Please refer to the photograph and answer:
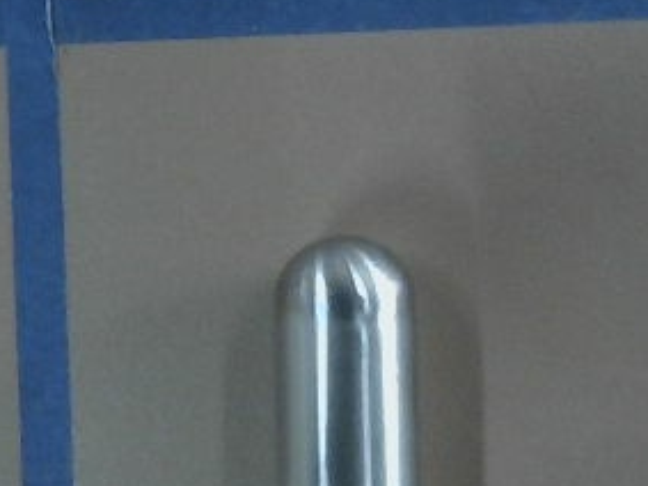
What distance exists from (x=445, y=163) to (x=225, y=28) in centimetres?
4.8

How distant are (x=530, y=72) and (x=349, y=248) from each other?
4.6 centimetres

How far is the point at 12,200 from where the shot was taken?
20.3 cm

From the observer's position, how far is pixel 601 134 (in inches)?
7.42

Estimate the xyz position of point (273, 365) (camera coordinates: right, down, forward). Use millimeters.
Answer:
(-9, 22, 200)

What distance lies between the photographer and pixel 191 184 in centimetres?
19.8

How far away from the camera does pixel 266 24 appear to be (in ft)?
0.636

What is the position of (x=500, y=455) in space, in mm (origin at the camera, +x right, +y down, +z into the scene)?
(32, 38, 197)

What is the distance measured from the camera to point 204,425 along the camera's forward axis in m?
0.203

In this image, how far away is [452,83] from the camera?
0.191 meters

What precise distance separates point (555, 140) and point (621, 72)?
0.017 m

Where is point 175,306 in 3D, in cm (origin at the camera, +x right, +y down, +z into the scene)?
(-2.7, 1.1, 20.1)

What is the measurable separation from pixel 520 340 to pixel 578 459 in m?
0.024

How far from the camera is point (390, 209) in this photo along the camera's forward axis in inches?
7.66

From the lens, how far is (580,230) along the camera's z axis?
0.191 metres

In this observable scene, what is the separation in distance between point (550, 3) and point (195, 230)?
0.077 metres

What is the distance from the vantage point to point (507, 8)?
0.188 m

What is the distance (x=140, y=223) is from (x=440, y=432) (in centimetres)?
6.7
